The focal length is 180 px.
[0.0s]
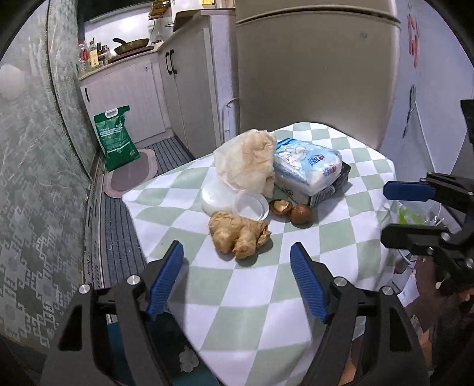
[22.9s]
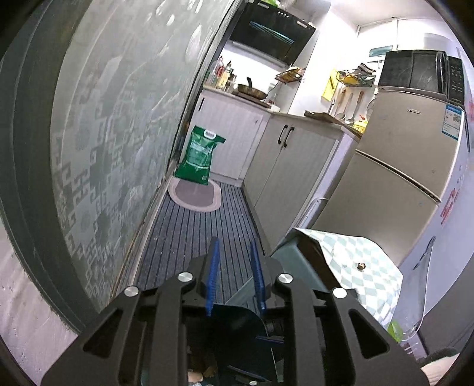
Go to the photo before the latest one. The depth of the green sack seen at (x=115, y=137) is nine hundred ninety-two millimetres.
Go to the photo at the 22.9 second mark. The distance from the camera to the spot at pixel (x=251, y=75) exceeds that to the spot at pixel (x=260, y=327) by one thousand two hundred eighty millimetres.
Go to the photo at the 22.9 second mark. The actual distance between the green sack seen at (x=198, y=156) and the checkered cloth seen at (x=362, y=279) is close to one thousand two hundred seventy-seven millimetres.
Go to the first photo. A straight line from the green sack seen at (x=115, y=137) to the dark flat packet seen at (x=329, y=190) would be one thousand two hundred eighty-nine millimetres long.
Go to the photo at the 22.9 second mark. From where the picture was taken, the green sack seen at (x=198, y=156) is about one thousand three hundred thirty millimetres away.
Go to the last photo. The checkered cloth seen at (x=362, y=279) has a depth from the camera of two hundred fifty-one millimetres.
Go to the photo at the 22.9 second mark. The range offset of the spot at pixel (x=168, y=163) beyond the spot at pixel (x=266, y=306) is nine hundred twelve millimetres.
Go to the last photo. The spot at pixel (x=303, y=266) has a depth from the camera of two hundred eighty-nine millimetres.
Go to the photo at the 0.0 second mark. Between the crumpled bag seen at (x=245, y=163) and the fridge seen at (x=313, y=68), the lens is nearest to the crumpled bag.
